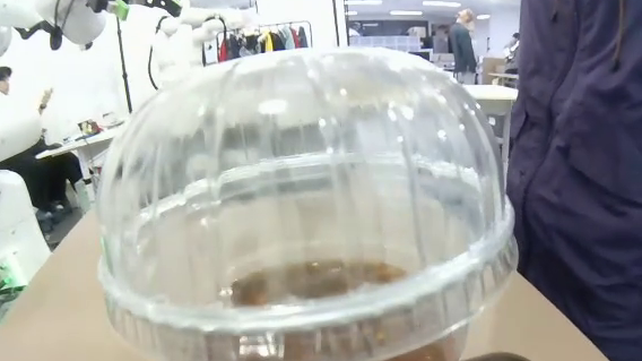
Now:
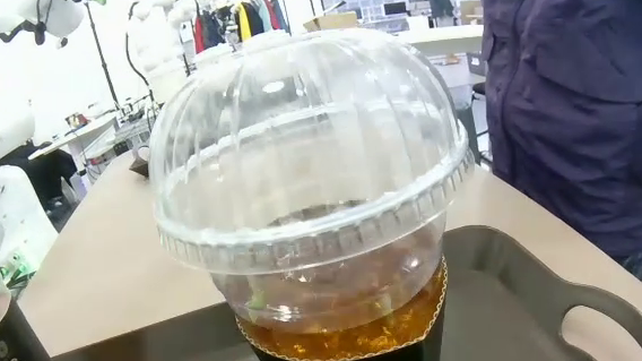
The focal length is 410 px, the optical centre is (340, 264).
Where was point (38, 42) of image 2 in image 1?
[53, 47]
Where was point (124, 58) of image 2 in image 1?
[146, 71]
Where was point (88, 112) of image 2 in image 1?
[102, 121]
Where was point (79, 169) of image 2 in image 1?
[85, 177]
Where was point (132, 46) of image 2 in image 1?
[155, 61]
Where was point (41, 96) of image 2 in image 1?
[57, 96]
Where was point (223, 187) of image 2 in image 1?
moved
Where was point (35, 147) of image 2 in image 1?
[45, 146]
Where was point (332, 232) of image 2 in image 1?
moved
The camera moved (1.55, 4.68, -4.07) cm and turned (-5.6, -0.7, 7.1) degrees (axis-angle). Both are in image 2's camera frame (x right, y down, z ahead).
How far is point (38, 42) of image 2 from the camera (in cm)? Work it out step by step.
Match in image 1: (53, 47)
Lens distortion: too large to triangulate
Estimated depth ≈ 51.4 cm
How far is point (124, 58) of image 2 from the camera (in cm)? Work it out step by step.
Match in image 1: (146, 71)
Lens distortion: too large to triangulate
Estimated depth ≈ 221.2 cm
